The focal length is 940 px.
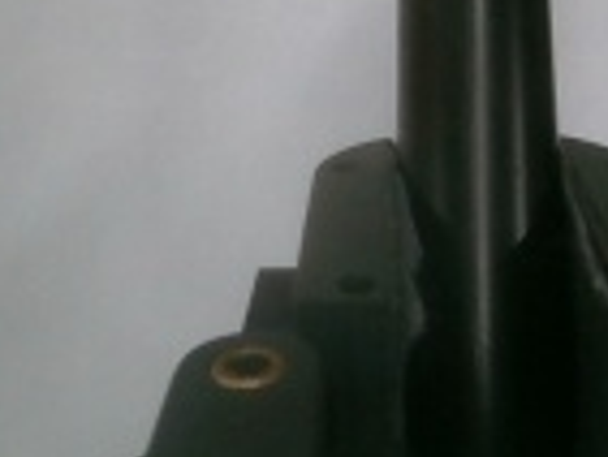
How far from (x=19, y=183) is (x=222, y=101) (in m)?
0.042

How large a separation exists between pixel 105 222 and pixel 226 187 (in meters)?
0.023

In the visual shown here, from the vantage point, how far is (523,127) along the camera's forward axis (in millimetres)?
94

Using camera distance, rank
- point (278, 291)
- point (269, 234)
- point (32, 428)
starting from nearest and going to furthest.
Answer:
point (278, 291), point (32, 428), point (269, 234)

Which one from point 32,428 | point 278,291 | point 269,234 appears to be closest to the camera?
point 278,291

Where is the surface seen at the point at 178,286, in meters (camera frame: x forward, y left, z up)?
(0.170, 0.022, -0.010)

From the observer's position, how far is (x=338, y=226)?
0.296 ft

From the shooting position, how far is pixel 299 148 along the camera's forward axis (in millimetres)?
188

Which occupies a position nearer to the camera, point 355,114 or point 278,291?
point 278,291

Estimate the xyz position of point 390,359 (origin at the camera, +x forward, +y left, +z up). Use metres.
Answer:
(0.077, -0.007, -0.011)

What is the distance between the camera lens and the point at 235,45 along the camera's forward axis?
198 mm

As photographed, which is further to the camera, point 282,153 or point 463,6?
point 282,153

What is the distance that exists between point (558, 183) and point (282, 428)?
0.045m

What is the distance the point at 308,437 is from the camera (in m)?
0.065

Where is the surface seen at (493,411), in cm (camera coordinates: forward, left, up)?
(8.8, -1.8, -1.7)

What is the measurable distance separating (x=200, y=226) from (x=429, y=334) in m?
0.091

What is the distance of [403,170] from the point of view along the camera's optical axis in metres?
0.102

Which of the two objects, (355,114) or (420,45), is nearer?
(420,45)

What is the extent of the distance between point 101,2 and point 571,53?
0.106 meters

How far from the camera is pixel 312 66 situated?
0.198 meters

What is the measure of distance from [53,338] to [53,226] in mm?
21

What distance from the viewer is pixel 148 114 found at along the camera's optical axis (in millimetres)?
187

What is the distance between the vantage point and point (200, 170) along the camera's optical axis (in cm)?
18.2
